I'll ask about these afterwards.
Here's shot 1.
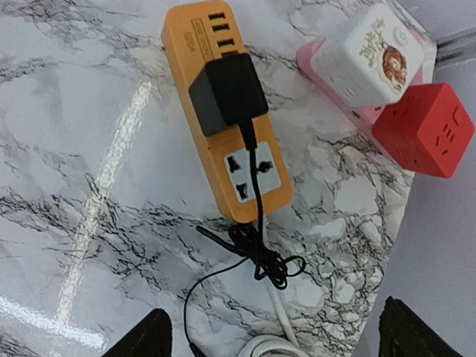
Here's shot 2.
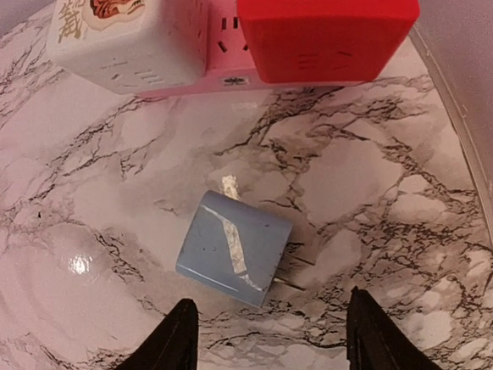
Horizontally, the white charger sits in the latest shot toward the left.
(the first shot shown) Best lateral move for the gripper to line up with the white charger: right.
